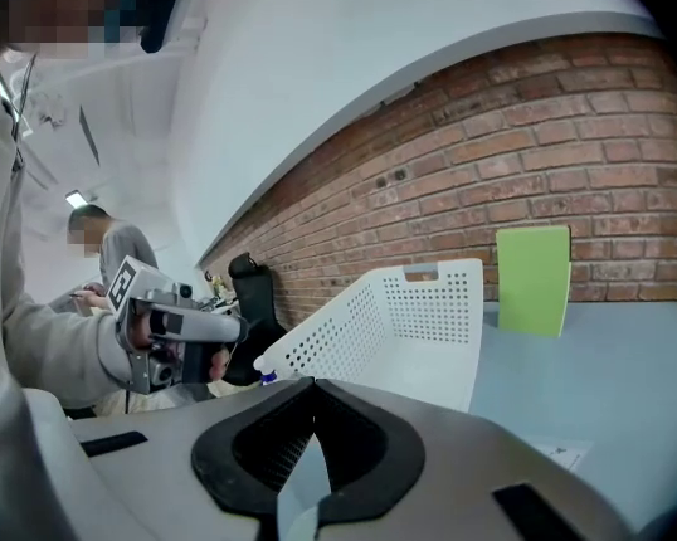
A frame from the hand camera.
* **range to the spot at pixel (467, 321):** 37.1 cm.
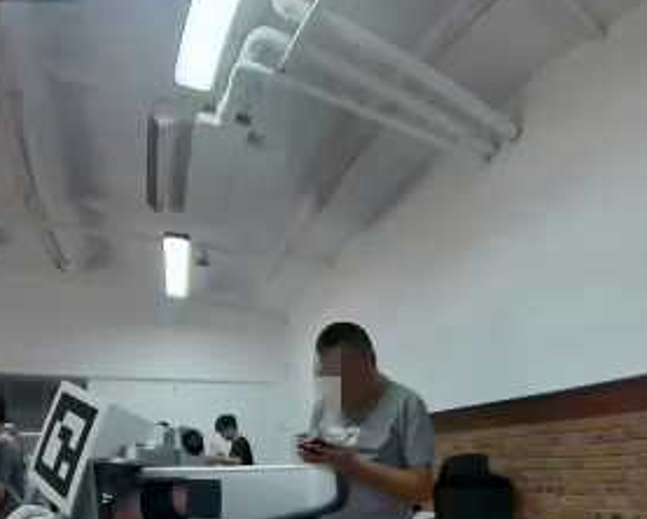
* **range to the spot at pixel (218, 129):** 199.0 cm.
